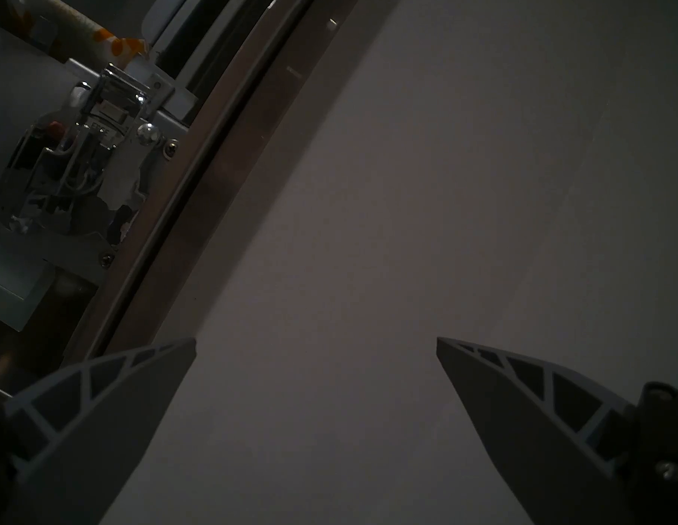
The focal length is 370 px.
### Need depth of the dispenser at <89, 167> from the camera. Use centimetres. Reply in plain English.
16 centimeters from the camera.

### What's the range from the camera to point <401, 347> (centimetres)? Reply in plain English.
Roughly 30 centimeters.

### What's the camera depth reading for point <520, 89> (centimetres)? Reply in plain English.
Point <520, 89> sits about 29 centimeters away.

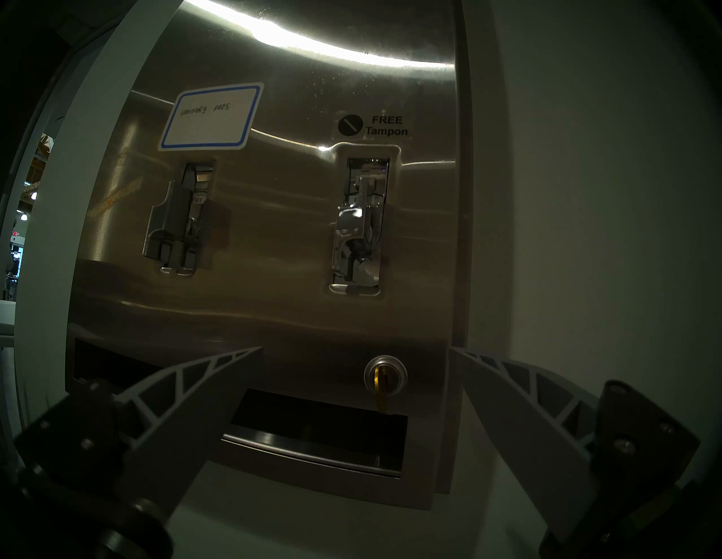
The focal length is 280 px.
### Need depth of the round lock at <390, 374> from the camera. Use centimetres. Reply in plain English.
14 centimeters from the camera.

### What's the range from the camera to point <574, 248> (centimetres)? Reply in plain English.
Roughly 19 centimeters.

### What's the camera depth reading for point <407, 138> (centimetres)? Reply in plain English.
Point <407, 138> sits about 17 centimeters away.

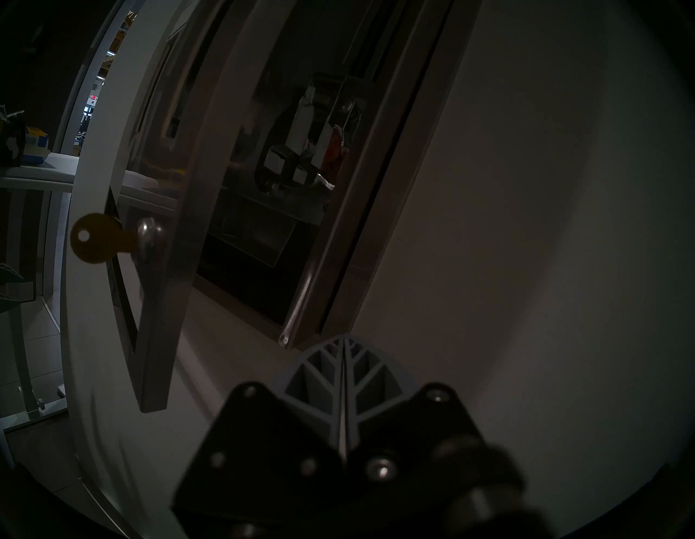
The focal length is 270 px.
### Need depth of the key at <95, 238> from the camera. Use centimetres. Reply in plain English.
9 centimeters from the camera.

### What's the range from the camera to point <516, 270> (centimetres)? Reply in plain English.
Roughly 19 centimeters.

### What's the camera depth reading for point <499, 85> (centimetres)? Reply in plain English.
Point <499, 85> sits about 18 centimeters away.

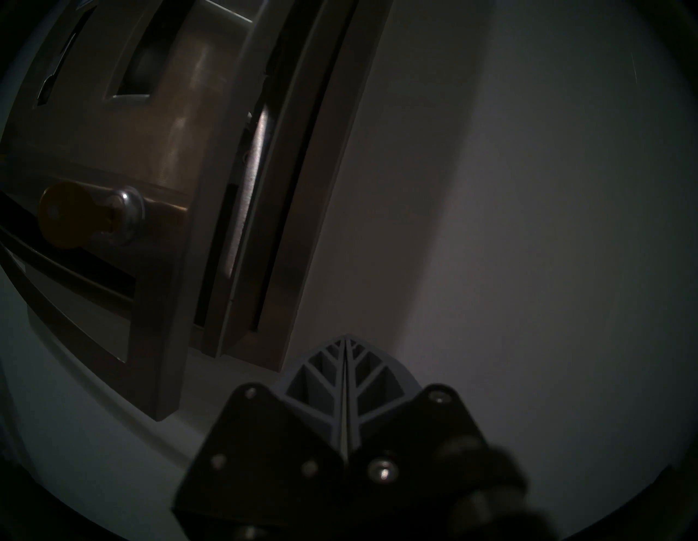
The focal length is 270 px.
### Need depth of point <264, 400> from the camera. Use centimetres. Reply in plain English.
7 centimeters from the camera.

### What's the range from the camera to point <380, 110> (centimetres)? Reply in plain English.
Roughly 17 centimeters.

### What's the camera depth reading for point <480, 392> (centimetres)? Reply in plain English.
Point <480, 392> sits about 19 centimeters away.

